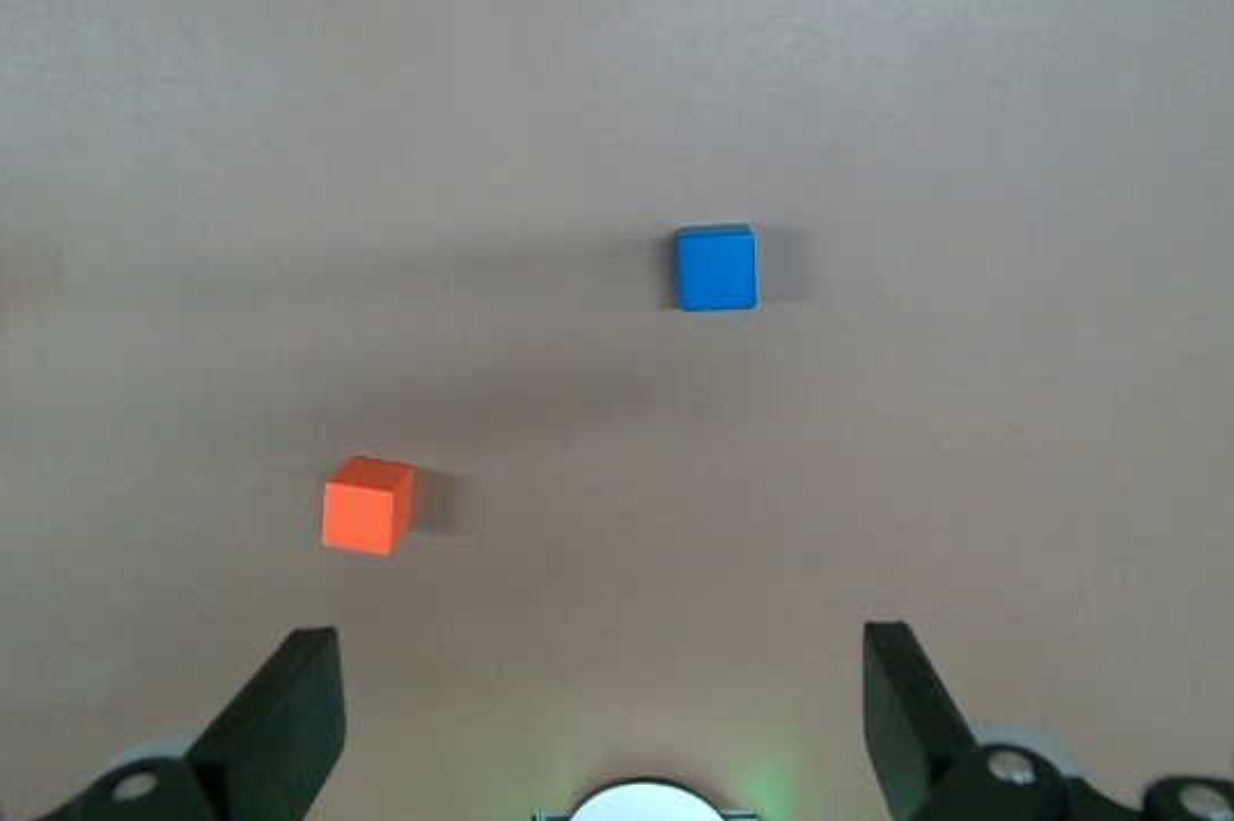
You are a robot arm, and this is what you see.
Could you tell me the width of the blue block? 2.0 in
To grasp the small orange-red matte cube, what opening width is needed? 2.4 in
Tell me how far it is between the small orange-red matte cube at [368, 496] and the blue block at [719, 253]. 11.8 in
